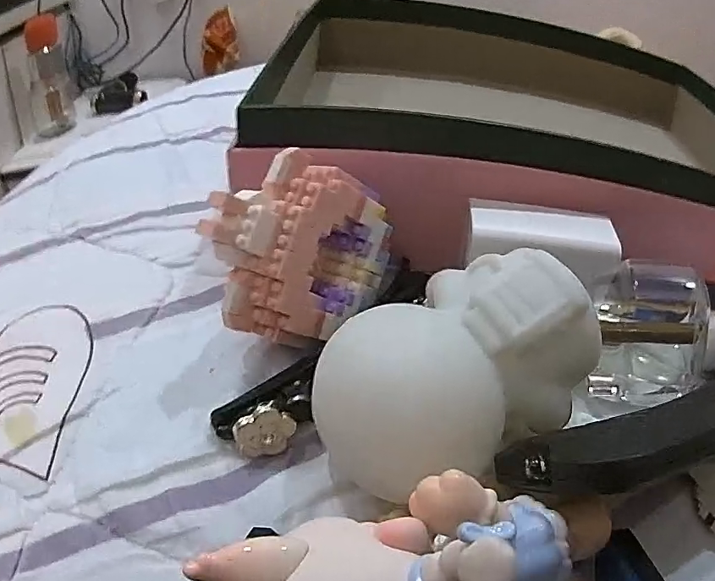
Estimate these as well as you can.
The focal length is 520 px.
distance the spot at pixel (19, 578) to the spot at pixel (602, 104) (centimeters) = 43
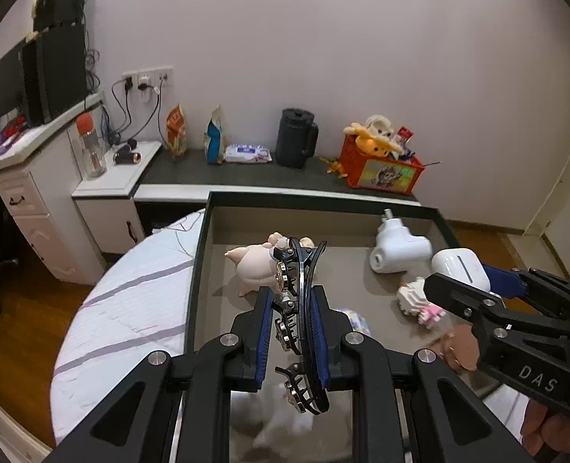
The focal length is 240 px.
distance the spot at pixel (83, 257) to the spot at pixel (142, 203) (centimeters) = 41
